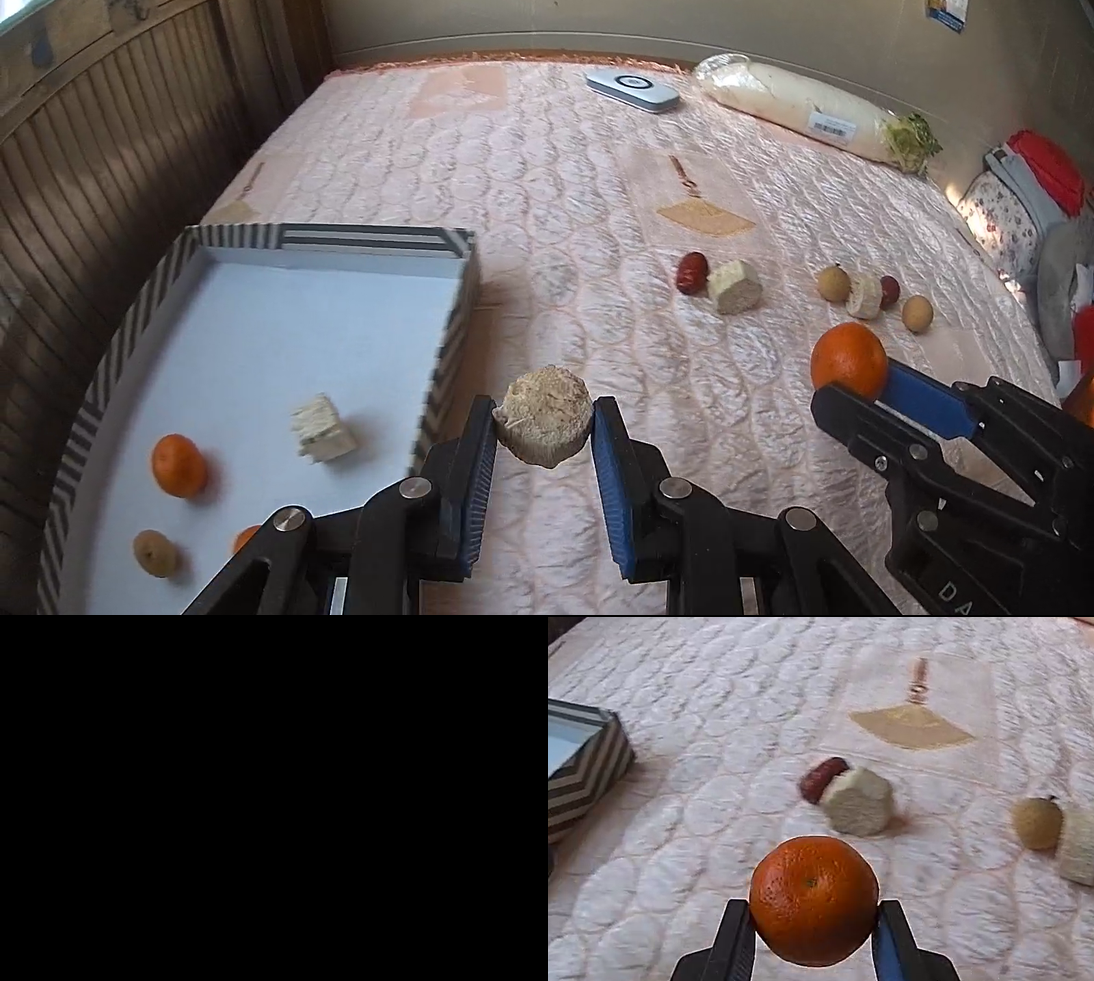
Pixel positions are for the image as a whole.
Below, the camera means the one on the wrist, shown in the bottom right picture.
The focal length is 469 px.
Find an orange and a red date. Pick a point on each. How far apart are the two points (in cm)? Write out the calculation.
Orange: pixel (813, 911), depth: about 10.7 cm
Red date: pixel (822, 778), depth: about 22.9 cm
Offset in the image plane: about 3.6 cm
Depth offset = 22.9 - 10.7 = 12.2 cm
Total distance = sqrt(offset in the image plane^2 + depth offset^2) = sqrt(3.6^2 + 12.2^2) = 12.7 cm
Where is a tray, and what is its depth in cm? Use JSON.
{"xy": [589, 782], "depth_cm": 24.5}
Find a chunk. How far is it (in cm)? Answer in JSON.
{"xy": [860, 802], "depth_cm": 20.6}
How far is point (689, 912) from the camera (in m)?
0.198
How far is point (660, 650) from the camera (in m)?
0.392
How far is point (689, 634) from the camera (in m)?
0.413
